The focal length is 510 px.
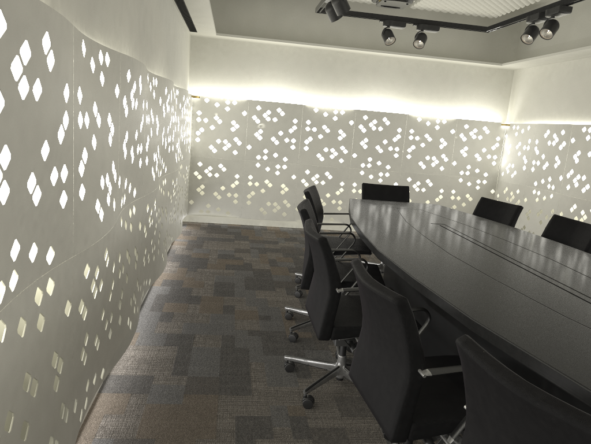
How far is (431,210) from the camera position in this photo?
380 centimetres

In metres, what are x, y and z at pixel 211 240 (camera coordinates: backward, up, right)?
(-5.05, -0.19, -0.83)

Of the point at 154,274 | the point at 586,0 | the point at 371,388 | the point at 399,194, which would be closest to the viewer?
the point at 371,388

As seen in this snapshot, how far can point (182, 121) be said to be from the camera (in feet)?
14.8

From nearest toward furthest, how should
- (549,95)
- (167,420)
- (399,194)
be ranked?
(167,420), (399,194), (549,95)

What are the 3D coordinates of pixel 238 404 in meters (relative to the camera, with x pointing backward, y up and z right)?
(-2.20, -0.78, -0.24)

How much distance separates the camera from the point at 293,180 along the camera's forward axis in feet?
18.9

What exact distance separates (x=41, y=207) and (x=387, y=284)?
254 centimetres

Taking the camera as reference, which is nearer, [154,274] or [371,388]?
[371,388]

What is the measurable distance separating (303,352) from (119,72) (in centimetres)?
166

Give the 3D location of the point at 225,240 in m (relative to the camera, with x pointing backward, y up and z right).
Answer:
(-5.10, -0.19, -0.70)

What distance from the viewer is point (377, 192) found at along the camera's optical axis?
14.3ft

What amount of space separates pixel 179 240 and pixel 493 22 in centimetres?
426

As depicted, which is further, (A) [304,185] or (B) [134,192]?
(A) [304,185]

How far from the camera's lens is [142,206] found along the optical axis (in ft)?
8.83

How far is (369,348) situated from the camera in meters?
1.70

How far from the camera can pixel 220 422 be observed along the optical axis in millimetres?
2055

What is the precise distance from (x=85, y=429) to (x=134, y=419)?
180 millimetres

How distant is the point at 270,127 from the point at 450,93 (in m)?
2.14

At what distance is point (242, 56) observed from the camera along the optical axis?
557cm

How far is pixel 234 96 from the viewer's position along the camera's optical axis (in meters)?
5.64

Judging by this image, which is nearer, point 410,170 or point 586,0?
point 586,0

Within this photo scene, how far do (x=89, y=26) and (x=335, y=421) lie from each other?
177cm
